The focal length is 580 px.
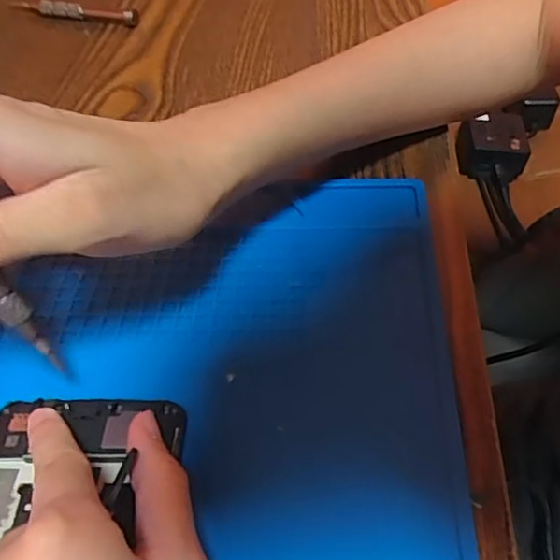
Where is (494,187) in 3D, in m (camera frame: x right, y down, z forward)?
(0.273, -0.118, 0.725)

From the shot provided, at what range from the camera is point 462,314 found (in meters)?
0.246

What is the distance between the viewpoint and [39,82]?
0.381 meters

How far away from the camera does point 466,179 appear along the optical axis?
0.737 metres

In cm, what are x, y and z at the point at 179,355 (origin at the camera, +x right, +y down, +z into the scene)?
(-4.1, 3.1, 24.1)

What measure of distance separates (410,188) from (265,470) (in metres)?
0.160

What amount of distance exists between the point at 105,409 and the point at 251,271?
0.087 m

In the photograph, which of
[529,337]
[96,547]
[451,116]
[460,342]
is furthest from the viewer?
[529,337]

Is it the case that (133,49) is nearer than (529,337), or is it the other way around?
(133,49)

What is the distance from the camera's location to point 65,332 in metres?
0.253

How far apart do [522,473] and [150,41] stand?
0.408 meters

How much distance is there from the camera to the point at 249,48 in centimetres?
39.4

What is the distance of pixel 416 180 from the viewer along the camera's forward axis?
0.296 metres

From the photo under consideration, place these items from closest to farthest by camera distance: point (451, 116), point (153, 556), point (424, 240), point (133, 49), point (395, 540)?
point (153, 556) → point (395, 540) → point (424, 240) → point (451, 116) → point (133, 49)

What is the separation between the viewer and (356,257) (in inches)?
10.59

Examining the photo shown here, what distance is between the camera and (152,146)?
0.208 m

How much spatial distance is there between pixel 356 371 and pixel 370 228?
78mm

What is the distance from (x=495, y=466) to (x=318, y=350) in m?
0.080

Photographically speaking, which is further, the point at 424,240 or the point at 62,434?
the point at 424,240

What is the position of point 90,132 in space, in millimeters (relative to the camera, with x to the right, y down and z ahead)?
(-60, -47, 189)

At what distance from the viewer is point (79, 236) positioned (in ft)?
0.596

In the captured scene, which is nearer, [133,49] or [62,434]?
[62,434]

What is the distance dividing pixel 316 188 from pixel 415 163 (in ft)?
0.191
